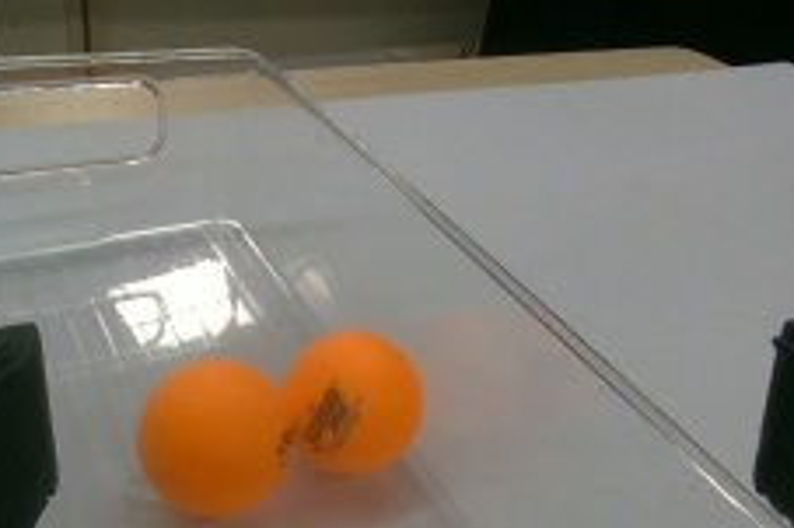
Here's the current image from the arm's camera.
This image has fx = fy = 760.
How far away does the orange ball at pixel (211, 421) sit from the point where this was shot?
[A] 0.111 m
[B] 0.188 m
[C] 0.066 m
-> B
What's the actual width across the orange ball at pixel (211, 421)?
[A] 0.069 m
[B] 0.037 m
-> B
